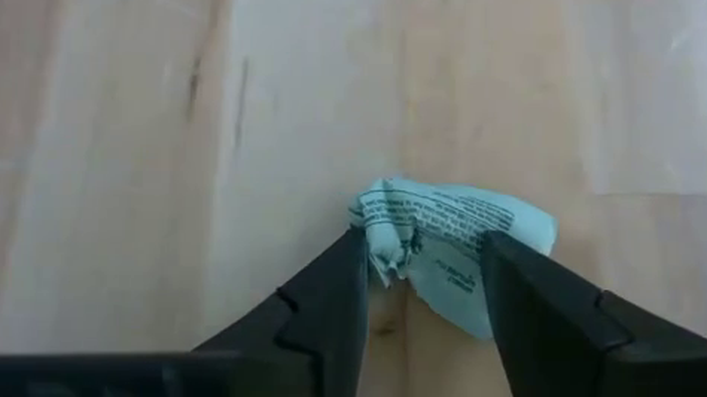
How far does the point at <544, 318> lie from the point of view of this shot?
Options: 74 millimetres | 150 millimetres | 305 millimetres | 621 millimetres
74 millimetres
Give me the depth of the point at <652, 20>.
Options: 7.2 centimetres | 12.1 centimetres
12.1 centimetres
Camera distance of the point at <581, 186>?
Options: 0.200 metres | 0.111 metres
0.111 metres
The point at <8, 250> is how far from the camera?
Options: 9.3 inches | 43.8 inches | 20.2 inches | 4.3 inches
4.3 inches
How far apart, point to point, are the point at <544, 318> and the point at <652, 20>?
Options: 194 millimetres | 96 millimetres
96 millimetres
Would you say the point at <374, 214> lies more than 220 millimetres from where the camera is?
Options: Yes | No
No
